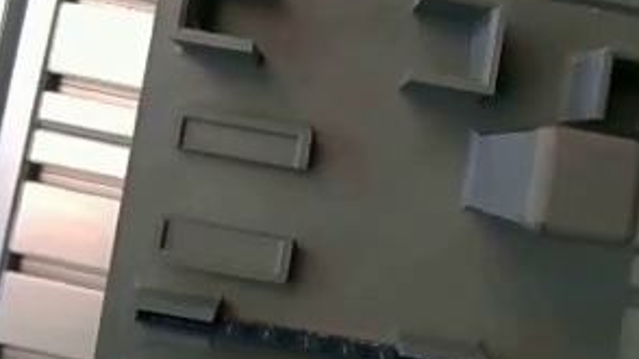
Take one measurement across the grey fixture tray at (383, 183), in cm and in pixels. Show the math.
True span ≈ 21.6 cm
Edge pixels: (127, 177), (629, 261)
Span in the image = √((629 − 127)² + (261 − 177)²) = 509 px
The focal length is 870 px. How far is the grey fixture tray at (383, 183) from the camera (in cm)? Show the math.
Distance from the camera = focal length × true span / span in the image = 870 × 21.6 / 509 = 36.9 cm
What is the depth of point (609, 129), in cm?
36.2
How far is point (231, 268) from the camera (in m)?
0.35
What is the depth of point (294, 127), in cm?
35.5
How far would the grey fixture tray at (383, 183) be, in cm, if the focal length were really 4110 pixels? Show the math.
Distance from the camera = focal length × true span / span in the image = 4110 × 21.6 / 509 = 174.4 cm
